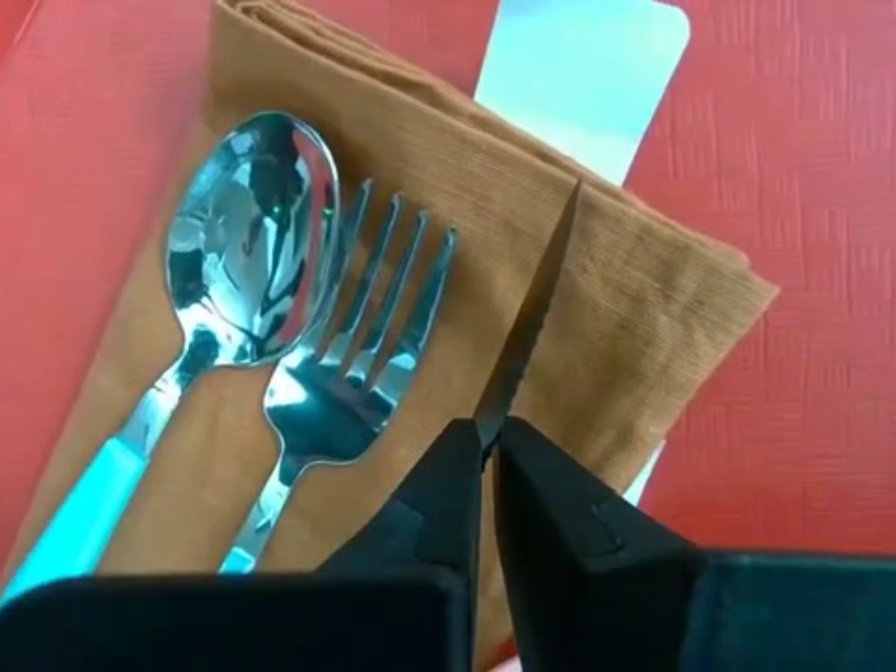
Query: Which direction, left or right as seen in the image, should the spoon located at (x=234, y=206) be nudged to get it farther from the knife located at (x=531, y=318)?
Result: left
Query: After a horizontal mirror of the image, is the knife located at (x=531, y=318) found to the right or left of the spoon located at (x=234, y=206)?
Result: left
